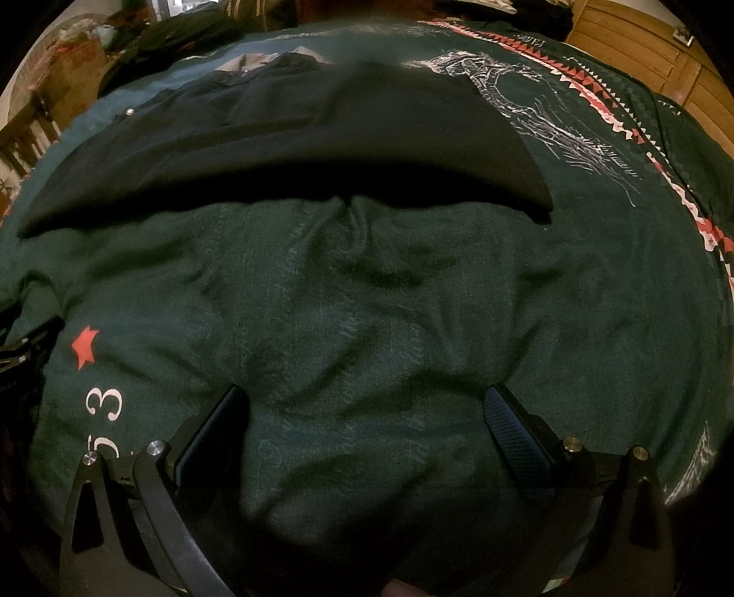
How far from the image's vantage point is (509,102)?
0.719 feet

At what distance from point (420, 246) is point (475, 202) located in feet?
0.14

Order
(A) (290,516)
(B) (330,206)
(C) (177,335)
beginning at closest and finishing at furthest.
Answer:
(A) (290,516) → (C) (177,335) → (B) (330,206)

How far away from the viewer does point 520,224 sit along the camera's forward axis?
129mm

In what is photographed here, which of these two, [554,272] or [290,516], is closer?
[290,516]

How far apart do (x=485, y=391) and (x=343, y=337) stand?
2.26 inches

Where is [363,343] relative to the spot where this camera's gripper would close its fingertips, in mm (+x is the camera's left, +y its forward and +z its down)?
(2, -26, -24)

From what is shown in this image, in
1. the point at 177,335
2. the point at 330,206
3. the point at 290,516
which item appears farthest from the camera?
the point at 330,206

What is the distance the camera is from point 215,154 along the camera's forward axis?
0.12 metres

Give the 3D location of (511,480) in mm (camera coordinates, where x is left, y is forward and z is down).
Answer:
(-55, 81, 64)

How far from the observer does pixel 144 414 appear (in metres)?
0.08

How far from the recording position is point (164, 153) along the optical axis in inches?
5.01

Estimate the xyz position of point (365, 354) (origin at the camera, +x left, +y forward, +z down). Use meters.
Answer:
(0.000, 0.101, 0.016)

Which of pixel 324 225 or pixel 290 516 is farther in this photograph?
pixel 324 225

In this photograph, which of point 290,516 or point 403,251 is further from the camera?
point 403,251

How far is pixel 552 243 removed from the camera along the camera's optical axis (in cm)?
12.6

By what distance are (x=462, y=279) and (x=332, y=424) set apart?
3.10 inches

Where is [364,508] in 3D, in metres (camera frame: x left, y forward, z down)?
(0.000, 0.077, 0.066)

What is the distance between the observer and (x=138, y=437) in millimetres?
78

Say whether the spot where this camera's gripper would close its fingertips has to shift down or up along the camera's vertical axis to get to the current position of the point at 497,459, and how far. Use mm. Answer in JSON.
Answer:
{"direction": "down", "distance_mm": 20}

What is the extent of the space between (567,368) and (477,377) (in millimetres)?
44

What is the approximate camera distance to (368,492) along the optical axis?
80 mm

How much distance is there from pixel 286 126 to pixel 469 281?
0.14 meters

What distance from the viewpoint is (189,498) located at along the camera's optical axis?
0.174 ft

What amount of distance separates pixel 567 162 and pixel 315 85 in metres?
0.22

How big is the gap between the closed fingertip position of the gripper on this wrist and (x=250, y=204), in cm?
10.8

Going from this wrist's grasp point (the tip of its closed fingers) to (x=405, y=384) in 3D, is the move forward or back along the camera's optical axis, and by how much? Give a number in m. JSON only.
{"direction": "back", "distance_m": 0.033}
